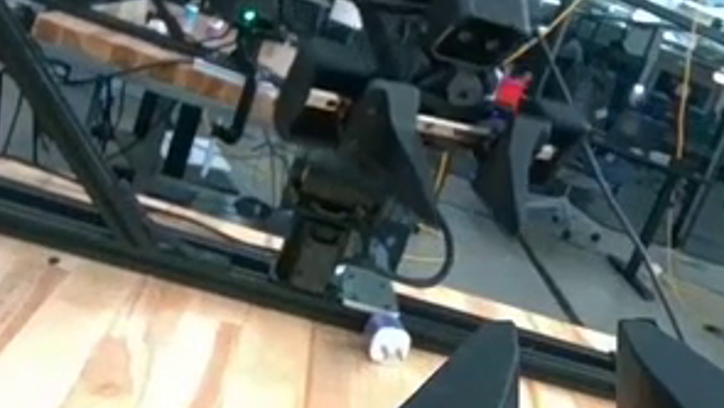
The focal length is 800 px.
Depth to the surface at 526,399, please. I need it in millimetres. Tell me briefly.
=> The scene depth at the surface at 526,399 is 675 mm.
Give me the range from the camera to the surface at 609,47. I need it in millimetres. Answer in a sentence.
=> Looking through the camera, the surface at 609,47 is about 4450 mm away.
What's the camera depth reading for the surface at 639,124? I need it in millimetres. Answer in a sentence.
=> From the look of it, the surface at 639,124 is 4509 mm from the camera.
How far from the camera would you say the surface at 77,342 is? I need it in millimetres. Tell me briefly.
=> The depth of the surface at 77,342 is 554 mm.
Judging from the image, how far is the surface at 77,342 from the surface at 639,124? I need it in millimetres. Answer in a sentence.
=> Measured in 3D, the distance from the surface at 77,342 to the surface at 639,124 is 4383 mm.
